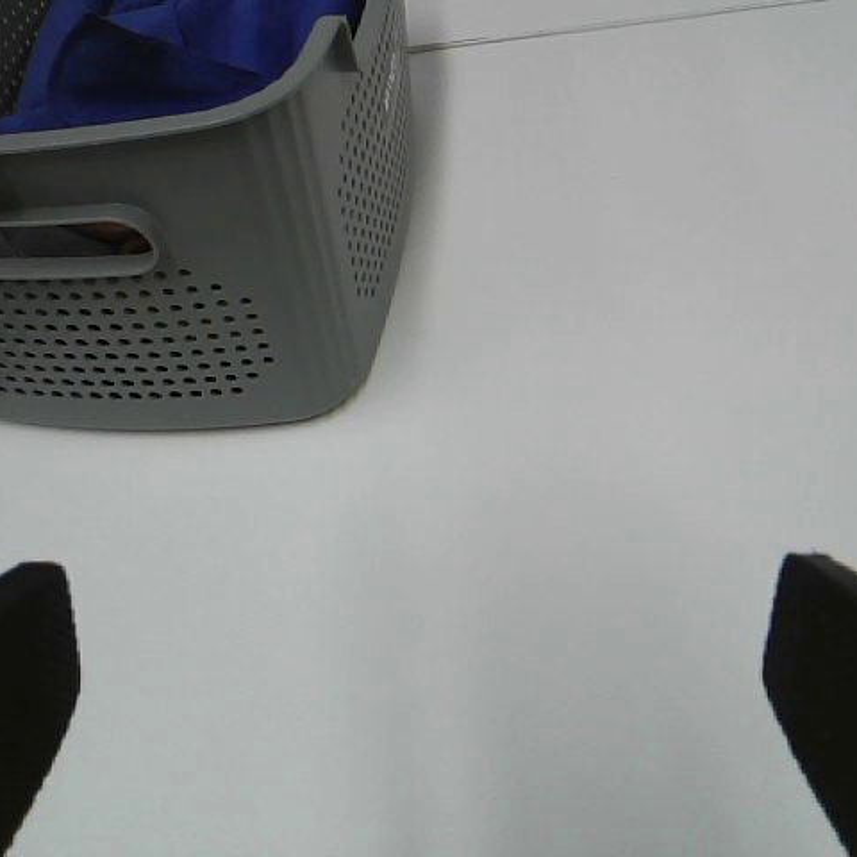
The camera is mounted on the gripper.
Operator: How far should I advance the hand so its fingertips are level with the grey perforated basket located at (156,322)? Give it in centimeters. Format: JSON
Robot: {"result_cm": 28.0}
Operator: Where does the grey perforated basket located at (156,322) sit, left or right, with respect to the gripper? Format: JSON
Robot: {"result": "left"}
